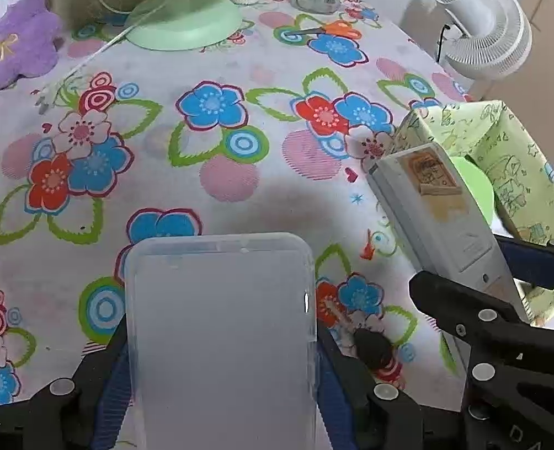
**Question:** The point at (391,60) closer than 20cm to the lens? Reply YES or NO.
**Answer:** NO.

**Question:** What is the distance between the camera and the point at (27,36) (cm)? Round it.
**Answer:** Depth: 30cm.

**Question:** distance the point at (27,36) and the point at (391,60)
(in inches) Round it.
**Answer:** That's roughly 20in.

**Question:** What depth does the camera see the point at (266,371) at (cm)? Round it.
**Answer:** It's roughly 9cm from the lens.

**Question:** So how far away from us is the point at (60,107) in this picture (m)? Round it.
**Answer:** The camera is 0.33m from the point at (60,107).

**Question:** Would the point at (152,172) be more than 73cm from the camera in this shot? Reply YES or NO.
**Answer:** NO.

